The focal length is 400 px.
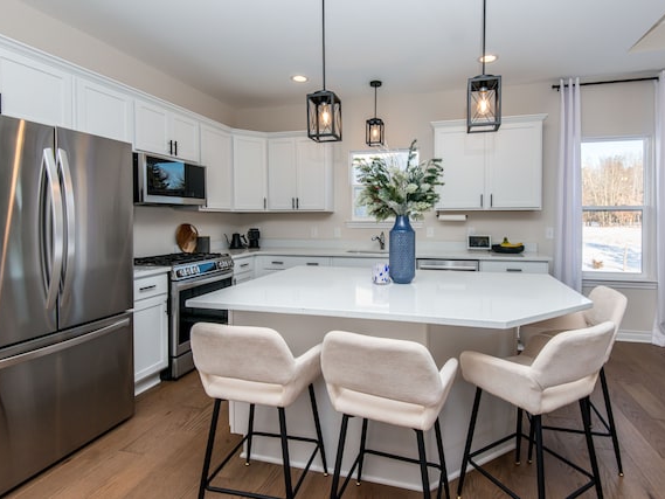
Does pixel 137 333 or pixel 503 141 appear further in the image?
pixel 503 141

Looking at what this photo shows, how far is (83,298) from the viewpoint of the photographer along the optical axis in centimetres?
219

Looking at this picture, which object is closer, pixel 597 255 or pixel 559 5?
pixel 559 5

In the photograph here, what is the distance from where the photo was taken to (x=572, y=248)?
13.2ft

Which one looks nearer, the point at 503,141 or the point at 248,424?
the point at 248,424

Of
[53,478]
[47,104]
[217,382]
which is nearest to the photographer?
[217,382]

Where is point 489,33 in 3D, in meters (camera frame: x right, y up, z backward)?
(1.20, 1.65, -3.07)

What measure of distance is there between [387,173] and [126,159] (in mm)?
1570

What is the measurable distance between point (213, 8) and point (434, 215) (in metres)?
2.92

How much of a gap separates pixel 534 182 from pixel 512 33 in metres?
1.48

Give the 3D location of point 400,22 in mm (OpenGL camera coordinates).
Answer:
(496, 1654, -2941)

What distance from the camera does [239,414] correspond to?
220 cm

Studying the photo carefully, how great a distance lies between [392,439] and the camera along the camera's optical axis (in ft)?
6.15

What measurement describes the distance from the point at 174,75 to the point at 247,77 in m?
0.70

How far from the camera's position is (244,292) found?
204 centimetres

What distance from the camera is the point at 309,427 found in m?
2.03

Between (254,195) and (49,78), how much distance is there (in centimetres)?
236

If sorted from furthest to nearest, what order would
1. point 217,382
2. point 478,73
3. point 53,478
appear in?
point 478,73 > point 53,478 > point 217,382

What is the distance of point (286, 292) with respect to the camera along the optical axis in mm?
2036

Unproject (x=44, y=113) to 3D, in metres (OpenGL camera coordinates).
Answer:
(-1.74, 0.82, -2.49)

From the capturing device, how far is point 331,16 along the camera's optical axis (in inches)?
112

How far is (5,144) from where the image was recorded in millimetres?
1813

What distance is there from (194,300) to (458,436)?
4.56ft
